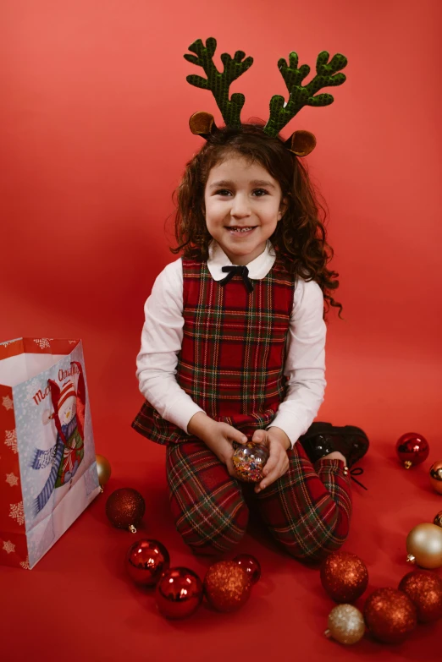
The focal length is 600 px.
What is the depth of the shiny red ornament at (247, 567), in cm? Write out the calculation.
Endpoints: (237, 556), (257, 582)
Physical size: about 6.2 cm
Size in pixels = sqrt((257 - 237)^2 + (582 - 556)^2) = 33 px
Distance from the camera = focal length * physical size / size in pixels = 600 * 6.2 / 33 = 112.7 cm
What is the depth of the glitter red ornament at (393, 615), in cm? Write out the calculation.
Endpoints: (390, 588), (390, 643)
Physical size: about 9.3 cm
Size in pixels = 643 - 588 = 55 px
Distance from the camera = focal length * physical size / size in pixels = 600 * 9.3 / 55 = 101.5 cm
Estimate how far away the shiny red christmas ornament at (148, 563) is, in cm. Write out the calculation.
Endpoints: (148, 539), (148, 587)
Physical size: about 9.1 cm
Size in pixels = 587 - 539 = 48 px
Distance from the camera = focal length * physical size / size in pixels = 600 * 9.1 / 48 = 113.8 cm
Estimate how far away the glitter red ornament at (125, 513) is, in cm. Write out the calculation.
Endpoints: (125, 487), (126, 531)
Physical size: about 9.6 cm
Size in pixels = sqrt((126 - 125)^2 + (531 - 487)^2) = 44 px
Distance from the camera = focal length * physical size / size in pixels = 600 * 9.6 / 44 = 130.9 cm
